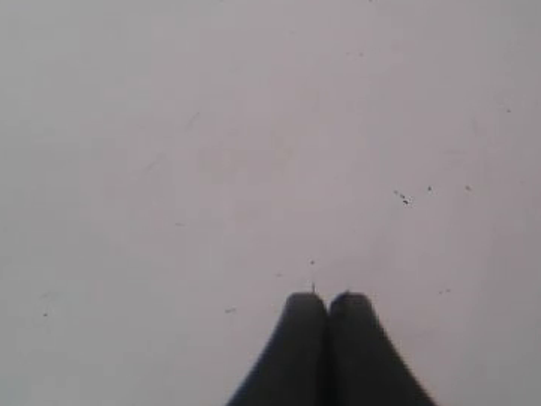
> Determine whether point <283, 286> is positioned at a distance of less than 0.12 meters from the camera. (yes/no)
No.
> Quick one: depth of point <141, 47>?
0.377 meters.
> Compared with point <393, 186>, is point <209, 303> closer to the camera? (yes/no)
Yes.
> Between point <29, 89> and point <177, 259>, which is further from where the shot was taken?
Point <29, 89>.
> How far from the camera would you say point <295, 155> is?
0.346 meters.
